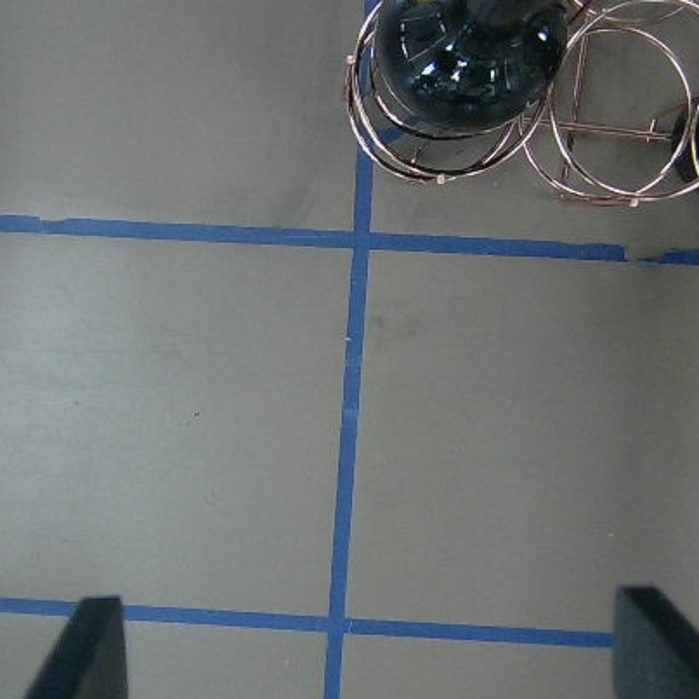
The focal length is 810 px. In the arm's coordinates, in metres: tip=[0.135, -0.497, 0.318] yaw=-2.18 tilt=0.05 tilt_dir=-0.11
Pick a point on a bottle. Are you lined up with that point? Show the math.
Bottle: at (470, 19)
Where the gripper would land: (339, 375)
Offset right in the image ≈ 0.042 m
Offset up in the image ≈ 0.145 m
Image right, in the arm's axes = (cos(yaw), sin(yaw)) = (cos(-2.18), sin(-2.18)) = (-0.572, -0.820)
Image up, in the arm's axes = (-sin(yaw), cos(yaw)) = (0.820, -0.572)
Move = offset right × image right + offset up × image up = 0.042 × (-0.572, -0.820) + 0.145 × (0.820, -0.572) = (0.095, -0.117) m
New position = tip + move = (0.135, -0.497) + (0.095, -0.117) = (0.230, -0.614) m
Length of the move = √(0.095² + (-0.117)²) = 0.151 m
Lined up (within 0.02 m)? 0.151 ≥ 0.02, so no
